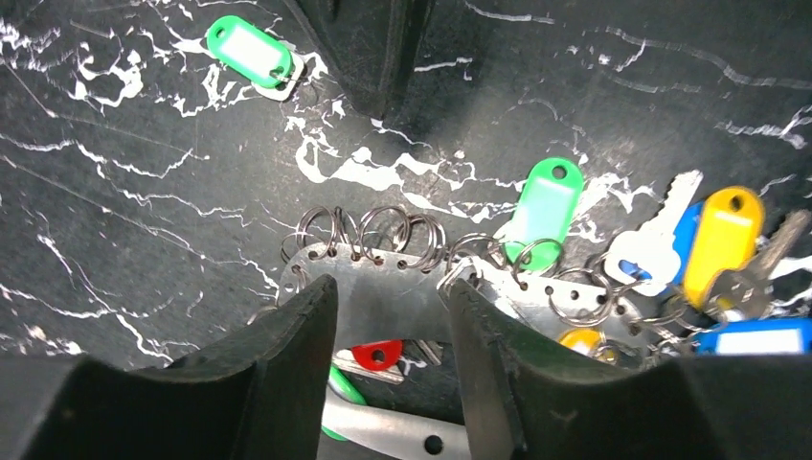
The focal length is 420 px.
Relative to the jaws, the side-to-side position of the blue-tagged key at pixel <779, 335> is 14.5 centimetres to the right.
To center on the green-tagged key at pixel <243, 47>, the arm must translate left.
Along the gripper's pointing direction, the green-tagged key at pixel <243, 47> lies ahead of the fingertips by 11.2 centimetres.
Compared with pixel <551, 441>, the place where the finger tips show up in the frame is higher.
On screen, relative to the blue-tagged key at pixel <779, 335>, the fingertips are higher.
